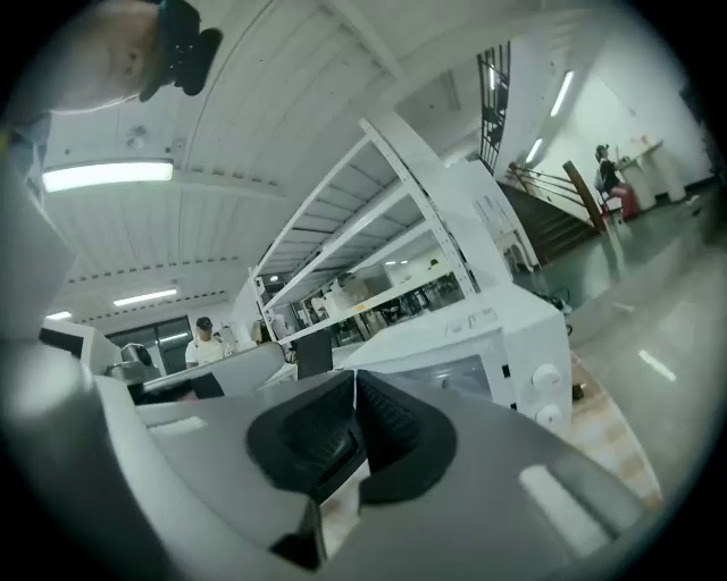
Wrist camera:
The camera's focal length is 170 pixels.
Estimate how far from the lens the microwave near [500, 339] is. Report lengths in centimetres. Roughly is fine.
20
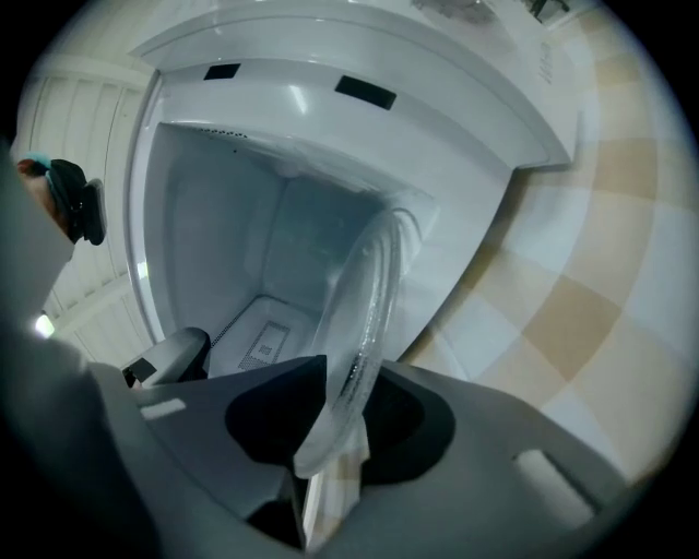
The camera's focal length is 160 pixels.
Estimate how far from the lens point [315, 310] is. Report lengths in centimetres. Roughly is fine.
39
